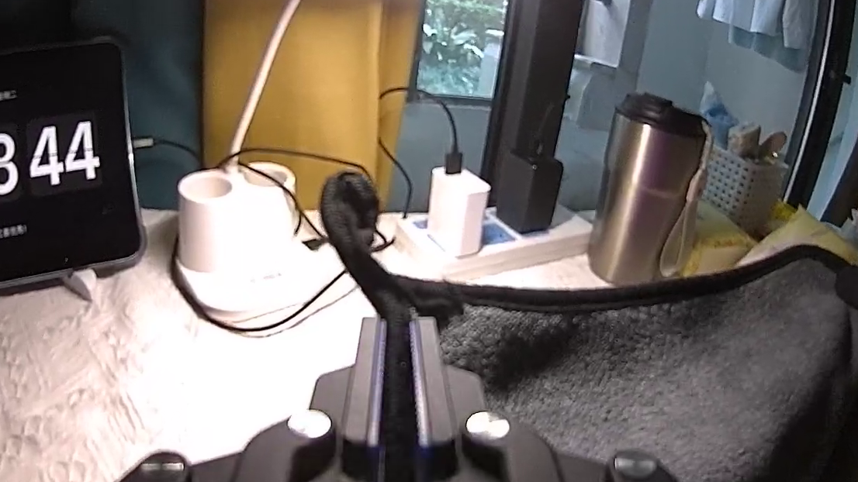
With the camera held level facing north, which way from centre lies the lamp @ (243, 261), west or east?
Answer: West.
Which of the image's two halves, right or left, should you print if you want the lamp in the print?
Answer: Left.
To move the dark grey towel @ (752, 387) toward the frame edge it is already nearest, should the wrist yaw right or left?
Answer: Left.
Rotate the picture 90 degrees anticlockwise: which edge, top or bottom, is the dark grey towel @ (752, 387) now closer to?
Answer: Top.
